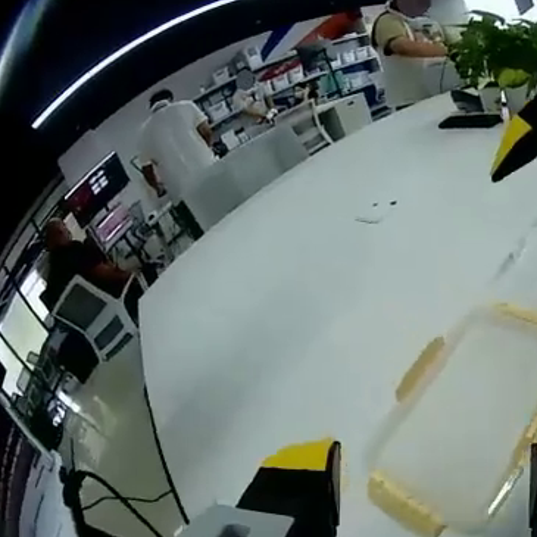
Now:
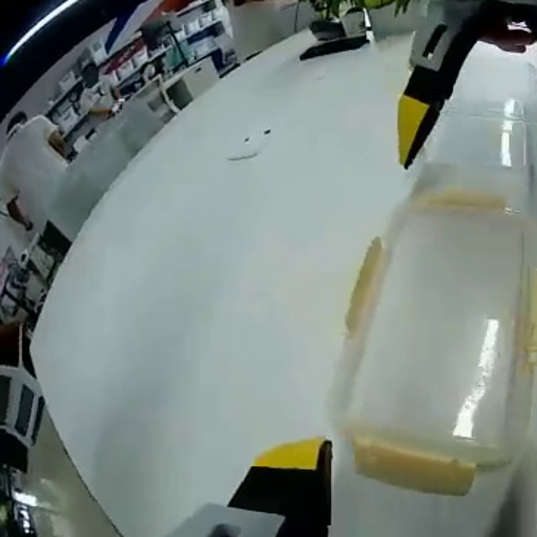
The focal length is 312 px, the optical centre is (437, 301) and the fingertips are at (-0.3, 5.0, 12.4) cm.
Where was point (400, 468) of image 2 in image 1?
[395, 505]
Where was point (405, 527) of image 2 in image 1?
out of view
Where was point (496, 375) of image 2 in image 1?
[495, 466]
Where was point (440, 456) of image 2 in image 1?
[421, 507]
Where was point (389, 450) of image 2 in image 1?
[390, 489]
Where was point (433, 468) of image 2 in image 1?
[415, 514]
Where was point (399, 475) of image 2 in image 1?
[394, 511]
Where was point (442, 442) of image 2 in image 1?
[429, 498]
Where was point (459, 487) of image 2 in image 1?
[430, 536]
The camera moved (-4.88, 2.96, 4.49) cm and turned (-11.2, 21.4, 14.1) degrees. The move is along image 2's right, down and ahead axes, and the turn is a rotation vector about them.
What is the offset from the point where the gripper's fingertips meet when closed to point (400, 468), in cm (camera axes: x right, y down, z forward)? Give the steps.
Same point in image 1: (395, 505)
Lens distortion: too large to triangulate
Depth ≈ 14.2 cm
Right of the camera ≈ -1.9 cm
Down from the camera ≈ 8.5 cm
Offset = (right, down, depth) - fingertips = (-1.9, 8.5, 14.2) - (-0.3, 5.0, 12.4) = (-1.6, 3.5, 1.8) cm
Would closing now pinch that exact spot? no
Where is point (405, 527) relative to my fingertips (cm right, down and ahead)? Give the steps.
Same point in image 1: out of view, so can't triangulate
Depth ≈ 13.3 cm
Right of the camera ≈ -1.7 cm
Down from the camera ≈ 12.0 cm
Offset = (right, down, depth) - fingertips = (-1.7, 12.0, 13.3) - (-0.3, 5.0, 12.4) = (-1.4, 7.0, 0.9) cm
Would closing now pinch that exact spot? no
